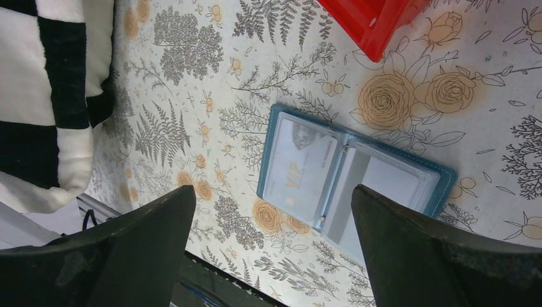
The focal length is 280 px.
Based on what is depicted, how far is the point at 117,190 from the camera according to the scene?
547 millimetres

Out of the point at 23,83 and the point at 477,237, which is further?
the point at 23,83

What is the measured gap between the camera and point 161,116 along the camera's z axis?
38.9cm

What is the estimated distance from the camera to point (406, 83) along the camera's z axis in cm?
19.1

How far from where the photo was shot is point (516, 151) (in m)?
0.16

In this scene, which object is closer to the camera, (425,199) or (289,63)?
(425,199)

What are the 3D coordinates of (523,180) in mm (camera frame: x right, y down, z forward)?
(150, 14, 165)

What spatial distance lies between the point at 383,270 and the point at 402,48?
15.1 centimetres

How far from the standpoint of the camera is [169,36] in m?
0.34

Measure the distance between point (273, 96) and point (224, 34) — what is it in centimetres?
8.8

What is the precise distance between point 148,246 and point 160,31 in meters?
0.33

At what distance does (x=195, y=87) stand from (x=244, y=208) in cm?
15.5

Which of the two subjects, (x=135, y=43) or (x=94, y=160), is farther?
(x=94, y=160)

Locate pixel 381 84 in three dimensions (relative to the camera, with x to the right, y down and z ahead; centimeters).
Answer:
(7.9, -5.3, 20.1)

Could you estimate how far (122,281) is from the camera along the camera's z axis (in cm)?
8.0

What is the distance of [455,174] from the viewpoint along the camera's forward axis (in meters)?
0.18

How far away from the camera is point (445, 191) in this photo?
18.8 cm
